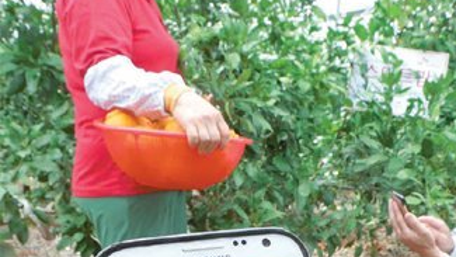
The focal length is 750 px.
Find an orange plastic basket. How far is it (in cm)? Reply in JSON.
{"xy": [170, 157], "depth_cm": 195.2}
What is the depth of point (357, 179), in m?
3.371
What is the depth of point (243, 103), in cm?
280.5
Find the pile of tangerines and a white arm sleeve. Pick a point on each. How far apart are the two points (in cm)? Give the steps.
Pile of tangerines: at (141, 121), depth ~ 199.5 cm
White arm sleeve: at (128, 86), depth ~ 190.6 cm
Gap across the image ~ 7.8 cm
Depth gap = 199.5 - 190.6 = 8.9 cm
Straight-line distance = sqrt(gap across the image**2 + depth gap**2) = sqrt(7.8**2 + 8.9**2) = 11.8 cm
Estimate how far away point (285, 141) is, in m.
3.134
